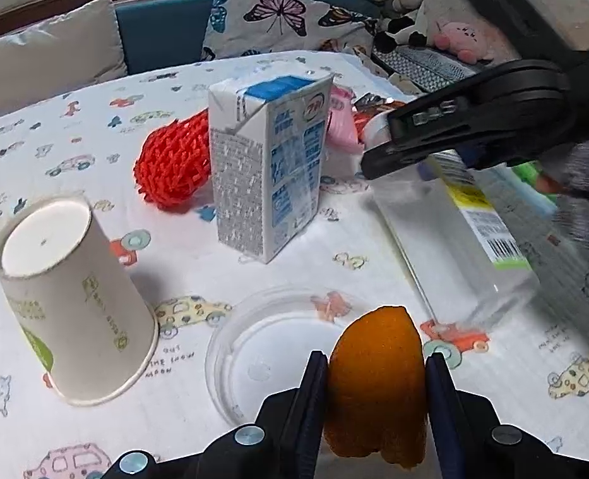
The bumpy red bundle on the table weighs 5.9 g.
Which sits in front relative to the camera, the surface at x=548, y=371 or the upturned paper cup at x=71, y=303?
Should be the upturned paper cup at x=71, y=303.
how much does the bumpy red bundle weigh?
The bumpy red bundle weighs 5.9 g.
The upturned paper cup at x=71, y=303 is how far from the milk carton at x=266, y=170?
roughly 11.5 cm
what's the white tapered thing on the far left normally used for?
Holding drinks
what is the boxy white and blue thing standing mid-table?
A drink carton
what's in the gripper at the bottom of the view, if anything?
It's holding a rough orange lump between its black fingers.
